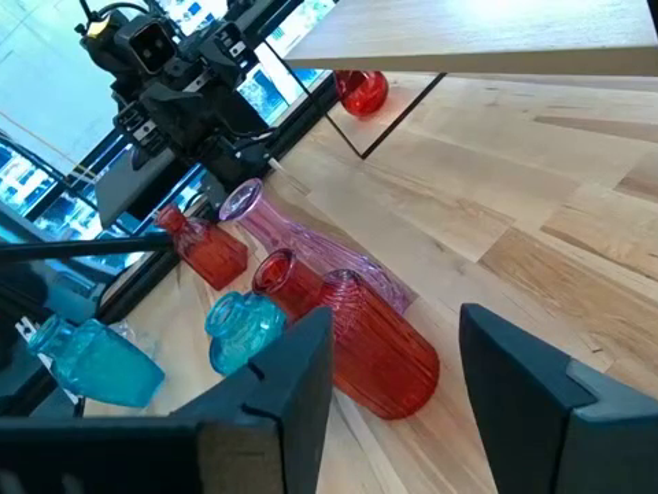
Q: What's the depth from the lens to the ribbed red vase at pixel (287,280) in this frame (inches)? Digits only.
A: 9.4
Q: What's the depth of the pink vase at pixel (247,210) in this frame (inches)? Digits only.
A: 10.5
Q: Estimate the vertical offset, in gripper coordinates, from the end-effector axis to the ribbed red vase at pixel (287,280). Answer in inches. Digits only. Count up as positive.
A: -1.8
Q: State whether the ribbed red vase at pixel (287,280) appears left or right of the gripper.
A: left
